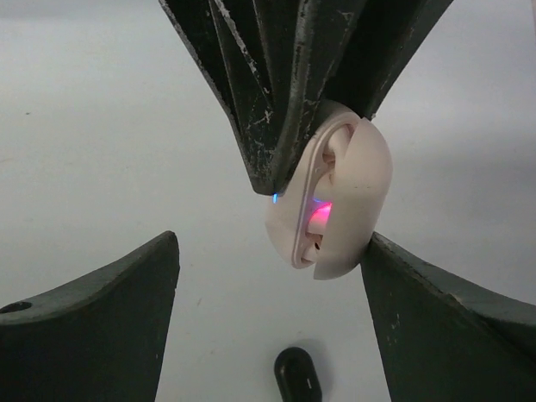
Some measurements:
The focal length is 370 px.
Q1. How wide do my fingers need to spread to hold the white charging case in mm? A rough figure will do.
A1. 32 mm

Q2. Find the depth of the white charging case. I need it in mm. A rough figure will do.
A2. 121 mm

